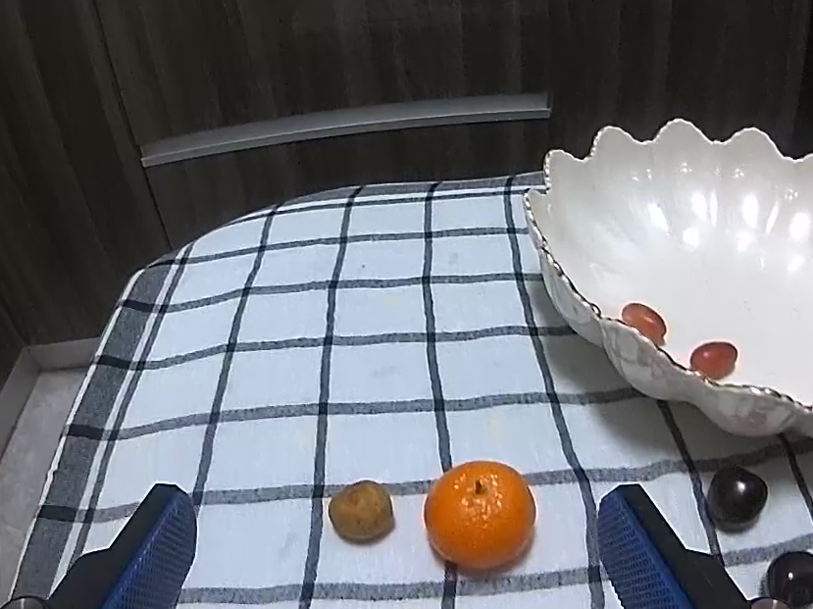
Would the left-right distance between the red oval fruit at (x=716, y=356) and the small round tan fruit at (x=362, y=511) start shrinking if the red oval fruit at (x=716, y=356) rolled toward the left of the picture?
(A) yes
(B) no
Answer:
(A) yes
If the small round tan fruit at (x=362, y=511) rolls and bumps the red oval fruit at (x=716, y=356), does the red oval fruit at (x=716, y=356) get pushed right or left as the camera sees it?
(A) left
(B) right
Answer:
(B) right
